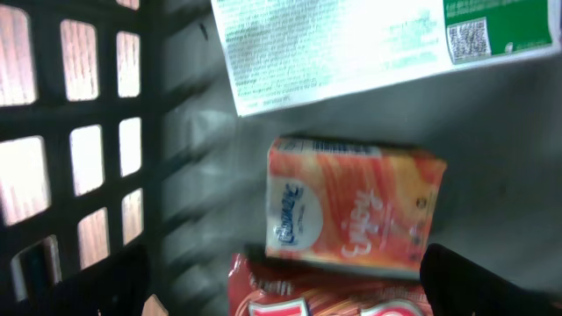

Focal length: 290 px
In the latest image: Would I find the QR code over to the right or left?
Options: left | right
right

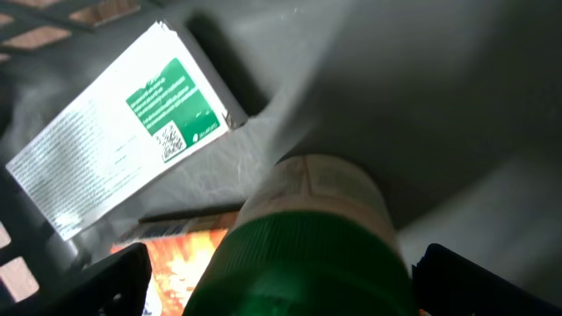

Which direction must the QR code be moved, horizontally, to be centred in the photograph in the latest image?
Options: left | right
right

